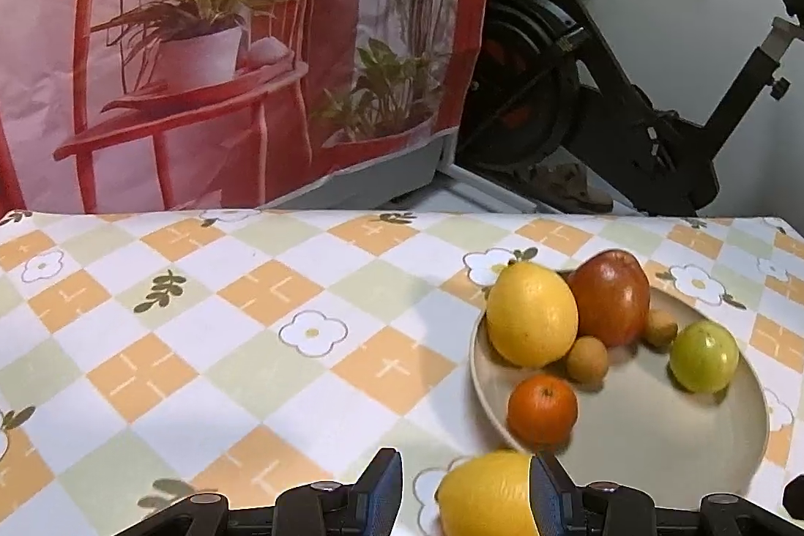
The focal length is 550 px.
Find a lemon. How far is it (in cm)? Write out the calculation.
Pixel: (532, 318)
Edges: (527, 366), (537, 264)
Size in the image = √((537 − 527)² + (366 − 264)²) = 102 px
Actual size ≈ 6.1 cm
Distance = focal length × actual size ÷ size in the image = 550 × 6.1 ÷ 102 = 32.9 cm
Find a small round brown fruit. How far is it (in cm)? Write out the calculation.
Pixel: (589, 355)
Edges: (581, 383), (595, 338)
Size in the image = √((595 − 581)² + (383 − 338)²) = 47 px
Actual size ≈ 2.9 cm
Distance = focal length × actual size ÷ size in the image = 550 × 2.9 ÷ 47 = 33.9 cm
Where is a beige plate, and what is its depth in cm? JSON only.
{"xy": [646, 434], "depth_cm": 31.8}
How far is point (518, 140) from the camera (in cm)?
135.5
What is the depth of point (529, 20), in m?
1.146
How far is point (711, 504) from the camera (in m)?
0.095
